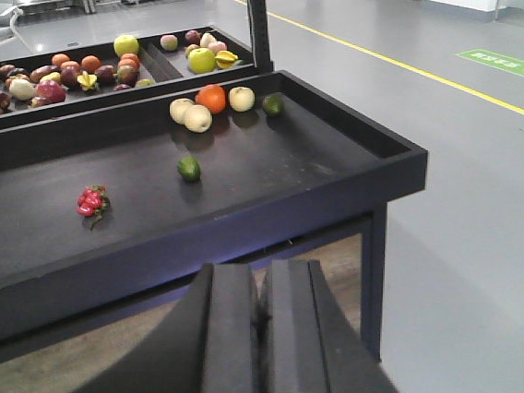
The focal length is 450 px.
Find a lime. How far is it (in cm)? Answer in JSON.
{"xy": [189, 168], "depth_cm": 104.7}
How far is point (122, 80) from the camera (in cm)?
166.7
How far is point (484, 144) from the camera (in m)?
2.464
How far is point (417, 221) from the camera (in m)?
1.929
